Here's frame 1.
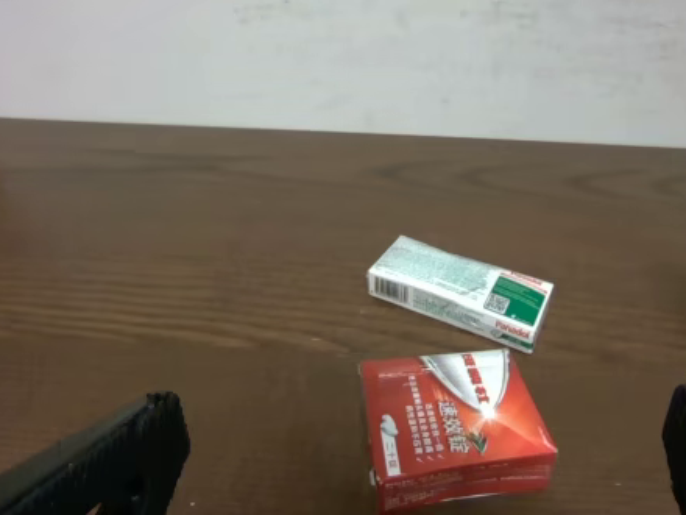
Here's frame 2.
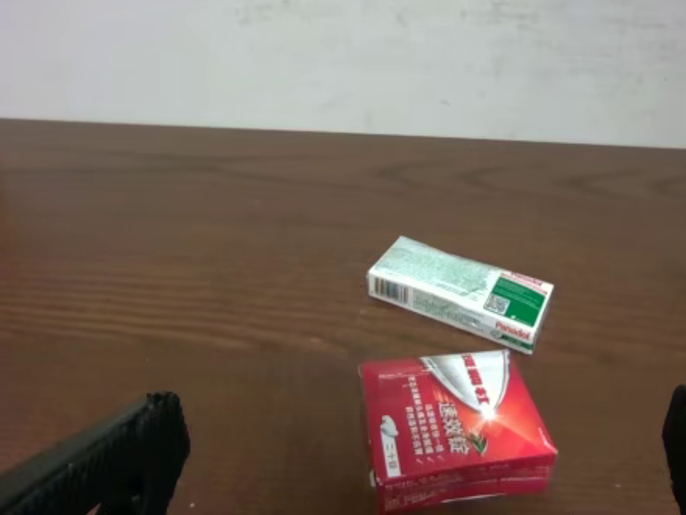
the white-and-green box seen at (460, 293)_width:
5cm
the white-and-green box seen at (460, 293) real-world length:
12cm
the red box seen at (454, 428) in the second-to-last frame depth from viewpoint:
24cm
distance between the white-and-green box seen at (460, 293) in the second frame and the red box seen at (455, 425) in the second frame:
11cm
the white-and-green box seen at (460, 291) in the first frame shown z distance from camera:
33cm
